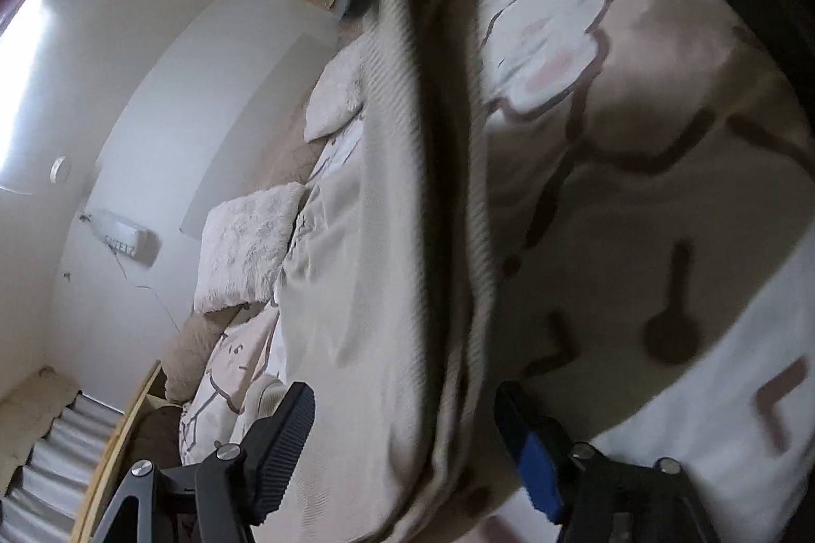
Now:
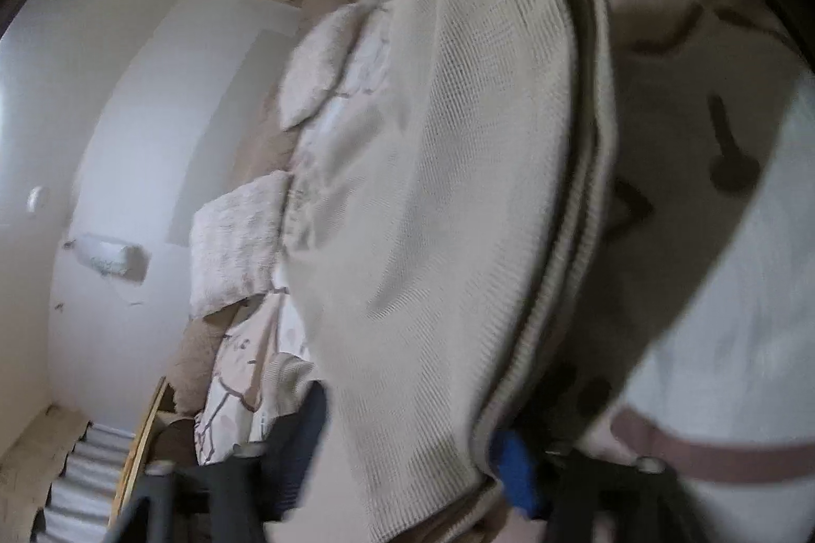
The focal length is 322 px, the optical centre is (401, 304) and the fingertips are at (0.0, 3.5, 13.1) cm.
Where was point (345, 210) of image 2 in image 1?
[339, 253]
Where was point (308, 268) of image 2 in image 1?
[299, 300]
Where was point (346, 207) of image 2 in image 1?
[340, 250]
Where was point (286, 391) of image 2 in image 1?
[265, 409]
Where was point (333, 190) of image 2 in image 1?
[332, 230]
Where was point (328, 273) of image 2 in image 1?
[314, 312]
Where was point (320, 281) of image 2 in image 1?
[307, 318]
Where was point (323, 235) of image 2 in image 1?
[317, 272]
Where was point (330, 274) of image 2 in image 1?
[315, 314]
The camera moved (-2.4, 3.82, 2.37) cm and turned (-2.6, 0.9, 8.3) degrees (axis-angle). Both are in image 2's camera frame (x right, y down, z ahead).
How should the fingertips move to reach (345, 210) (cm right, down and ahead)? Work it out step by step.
Match in image 1: (339, 253)
Lens distortion: too large to triangulate
Depth ≈ 31.3 cm
Right of the camera ≈ -5.7 cm
Down from the camera ≈ -9.5 cm
Offset = (right, down, depth) - fingertips = (-5.7, -9.5, 31.3) - (0.0, 3.5, 13.1) = (-5.7, -13.0, 18.2) cm
Between the fingers? no
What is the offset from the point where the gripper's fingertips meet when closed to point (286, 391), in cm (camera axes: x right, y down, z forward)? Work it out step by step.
Match in image 1: (265, 409)
Lens distortion: too large to triangulate
Depth ≈ 30.8 cm
Right of the camera ≈ -11.9 cm
Down from the camera ≈ 9.0 cm
Offset = (right, down, depth) - fingertips = (-11.9, 9.0, 30.8) - (0.0, 3.5, 13.1) = (-11.9, 5.5, 17.7) cm
Between the fingers? no
